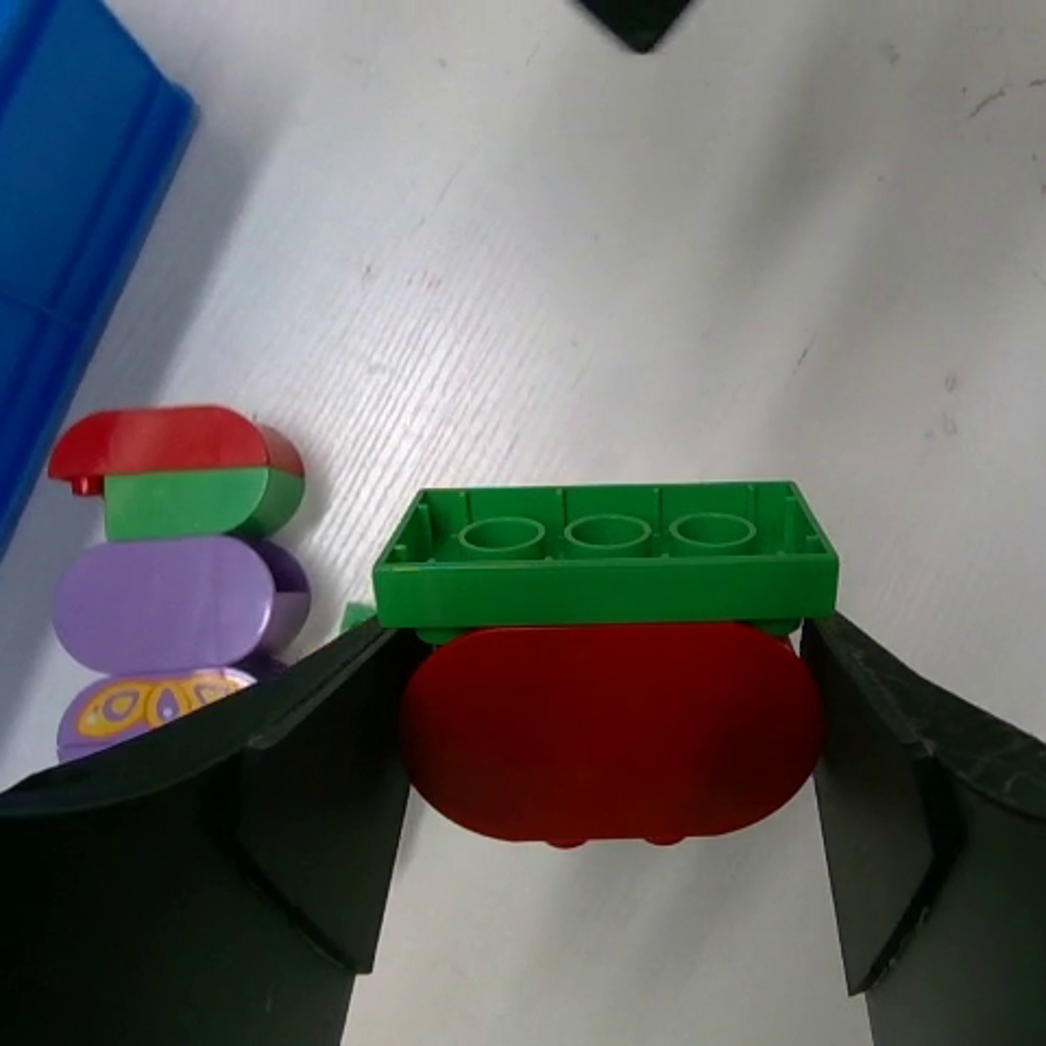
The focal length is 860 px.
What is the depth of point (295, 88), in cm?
28.7
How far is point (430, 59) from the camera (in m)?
0.291
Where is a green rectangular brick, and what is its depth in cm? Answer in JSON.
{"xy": [484, 556], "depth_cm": 12.1}
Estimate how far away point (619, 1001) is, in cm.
27.7
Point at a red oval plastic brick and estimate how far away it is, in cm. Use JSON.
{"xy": [622, 731], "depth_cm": 12.5}
